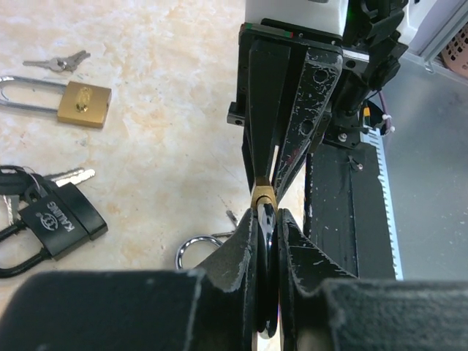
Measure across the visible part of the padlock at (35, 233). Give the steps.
Physical span ~ 4.8 cm
Opposite edges: (21, 209), (50, 258)
Span in pixels = sqrt((50 - 21)**2 + (258 - 209)**2) = 57 px
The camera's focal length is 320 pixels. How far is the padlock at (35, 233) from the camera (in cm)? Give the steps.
Distance from the camera = focal length * physical span / span in pixels = 320 * 4.8 / 57 = 26.9 cm
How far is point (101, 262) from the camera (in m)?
0.284
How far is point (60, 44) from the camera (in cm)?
40.4
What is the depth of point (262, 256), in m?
0.110
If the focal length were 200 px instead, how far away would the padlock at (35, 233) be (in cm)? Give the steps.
Distance from the camera = focal length * physical span / span in pixels = 200 * 4.8 / 57 = 16.8 cm
